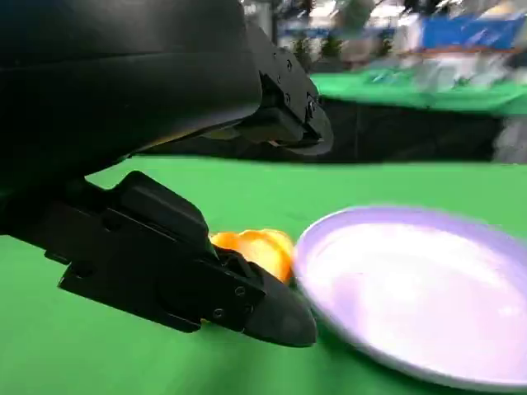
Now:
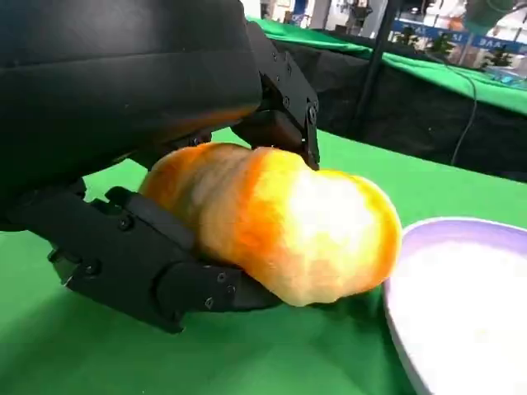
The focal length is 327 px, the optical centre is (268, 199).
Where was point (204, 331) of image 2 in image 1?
[209, 329]
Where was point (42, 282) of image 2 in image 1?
[99, 333]
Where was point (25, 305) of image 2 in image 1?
[96, 348]
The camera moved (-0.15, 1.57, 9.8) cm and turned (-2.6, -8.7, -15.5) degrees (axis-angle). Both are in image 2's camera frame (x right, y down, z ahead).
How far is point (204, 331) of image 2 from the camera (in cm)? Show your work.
In image 1: (209, 329)
Lens distortion: small
Corrected for the turn = (209, 329) rotated by (2.6, 8.7, 15.5) degrees = (230, 296)
Parallax in y = 296 - 331 = -35 px
Pixels from centre = 296 - 199 = 97 px
Depth = (focal length * move down - pixels from centre * move ahead) / parallax = (327 * 1.57 - 97 * 9.8) / (-35) = (513.39 - 950.6) / (-35) = -437.21 / (-35) = 12.5 cm
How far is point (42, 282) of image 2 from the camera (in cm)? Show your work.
In image 1: (99, 333)
Lens distortion: small
Corrected for the turn = (99, 333) rotated by (2.6, 8.7, 15.5) degrees = (134, 268)
Parallax in x = 134 - 42 = 92 px
Pixels from centre = 134 - 268 = -134 px
Depth = (focal length * move right - pixels from centre * move ahead) / parallax = (327 * (-0.15) - (-134) * 9.8) / 92 = (-49.05 - (-1313.2)) / 92 = 1264.15 / 92 = 13.7 cm
